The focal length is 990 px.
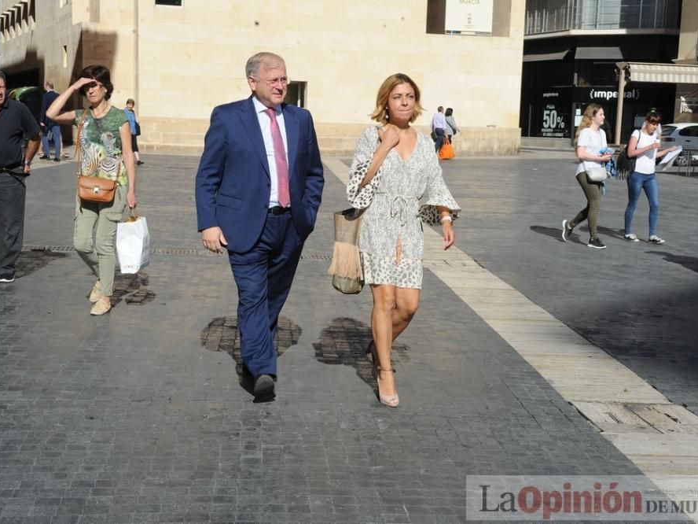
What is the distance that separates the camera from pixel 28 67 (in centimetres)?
4541

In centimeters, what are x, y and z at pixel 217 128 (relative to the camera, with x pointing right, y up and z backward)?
(-69, 70, -517)

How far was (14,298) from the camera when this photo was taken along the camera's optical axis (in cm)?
791

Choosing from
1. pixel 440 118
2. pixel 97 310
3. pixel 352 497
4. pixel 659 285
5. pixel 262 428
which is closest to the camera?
pixel 352 497

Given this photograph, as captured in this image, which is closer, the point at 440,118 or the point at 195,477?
the point at 195,477

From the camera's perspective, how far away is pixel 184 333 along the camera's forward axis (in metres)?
6.87

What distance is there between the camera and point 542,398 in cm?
556

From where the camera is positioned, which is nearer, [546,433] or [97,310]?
[546,433]

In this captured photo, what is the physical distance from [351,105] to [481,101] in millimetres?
5052

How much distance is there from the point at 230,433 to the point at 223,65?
29316mm

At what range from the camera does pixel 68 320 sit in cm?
717

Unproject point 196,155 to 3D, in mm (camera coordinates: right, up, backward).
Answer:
(-4843, 3374, -31324)

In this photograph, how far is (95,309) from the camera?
7.39m

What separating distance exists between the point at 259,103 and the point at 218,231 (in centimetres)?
73

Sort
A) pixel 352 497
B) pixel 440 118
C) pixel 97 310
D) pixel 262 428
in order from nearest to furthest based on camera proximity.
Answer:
pixel 352 497
pixel 262 428
pixel 97 310
pixel 440 118

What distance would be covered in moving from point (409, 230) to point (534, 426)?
1.21 metres

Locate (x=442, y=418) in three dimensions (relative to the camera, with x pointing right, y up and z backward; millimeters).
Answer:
(490, -815, -5159)

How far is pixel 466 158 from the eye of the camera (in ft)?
110

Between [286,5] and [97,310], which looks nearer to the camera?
[97,310]

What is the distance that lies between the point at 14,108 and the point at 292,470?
5.54 m

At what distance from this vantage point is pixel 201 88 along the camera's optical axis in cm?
3279

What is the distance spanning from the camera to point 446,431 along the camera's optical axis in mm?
4940

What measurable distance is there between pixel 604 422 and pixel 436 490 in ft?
4.51
